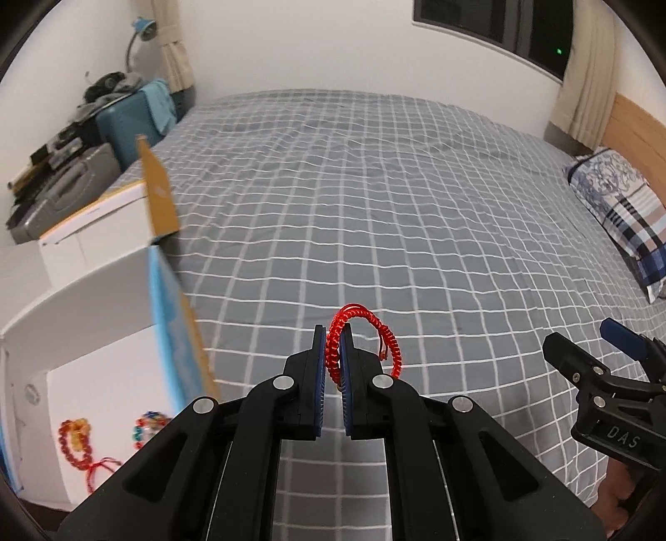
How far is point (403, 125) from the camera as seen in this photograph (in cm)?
73.3

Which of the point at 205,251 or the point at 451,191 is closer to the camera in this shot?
the point at 205,251

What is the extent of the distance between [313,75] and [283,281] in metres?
0.955

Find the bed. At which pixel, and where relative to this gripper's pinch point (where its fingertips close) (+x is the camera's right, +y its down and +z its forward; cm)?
(375,216), offset (7.7, -13.5, 30.7)

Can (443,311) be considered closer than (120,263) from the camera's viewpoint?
No

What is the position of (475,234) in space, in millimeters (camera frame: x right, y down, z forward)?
(268, -73, 418)

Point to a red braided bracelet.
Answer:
[362,336]

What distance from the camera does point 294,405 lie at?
67mm

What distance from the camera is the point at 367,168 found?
0.576 metres

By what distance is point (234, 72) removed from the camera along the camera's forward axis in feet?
2.600

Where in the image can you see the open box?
(103, 291)

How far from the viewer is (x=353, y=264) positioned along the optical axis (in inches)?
13.94

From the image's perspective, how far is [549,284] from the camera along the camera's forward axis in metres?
0.340

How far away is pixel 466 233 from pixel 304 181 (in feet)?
1.125

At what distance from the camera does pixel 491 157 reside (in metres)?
0.685

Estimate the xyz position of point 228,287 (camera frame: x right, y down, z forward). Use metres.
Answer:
(-0.137, 0.019, 0.322)

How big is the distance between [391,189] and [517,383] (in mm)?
436

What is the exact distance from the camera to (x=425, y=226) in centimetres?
42.9

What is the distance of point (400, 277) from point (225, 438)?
12.28 inches

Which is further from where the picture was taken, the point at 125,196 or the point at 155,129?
the point at 155,129
